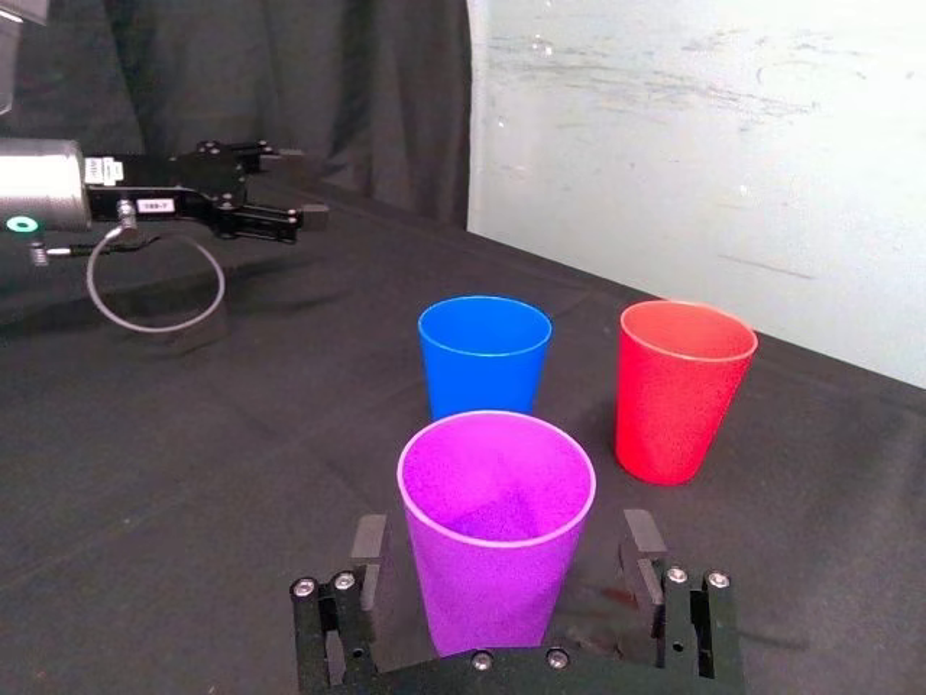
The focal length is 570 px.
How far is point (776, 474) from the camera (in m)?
0.31
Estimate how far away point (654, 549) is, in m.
0.16
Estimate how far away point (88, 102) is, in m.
0.69
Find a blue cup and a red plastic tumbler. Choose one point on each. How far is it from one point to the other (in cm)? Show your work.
Blue cup: pixel (468, 332), depth ≈ 30.7 cm
Red plastic tumbler: pixel (673, 368), depth ≈ 25.2 cm
Gap in the image plane ≈ 9.3 cm
Depth gap = 30.7 - 25.2 = 5.5 cm
Total distance = sqrt(gap in the image plane^2 + depth gap^2) = sqrt(9.3^2 + 5.5^2) = 10.8 cm
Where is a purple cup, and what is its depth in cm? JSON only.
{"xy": [497, 485], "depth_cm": 22.1}
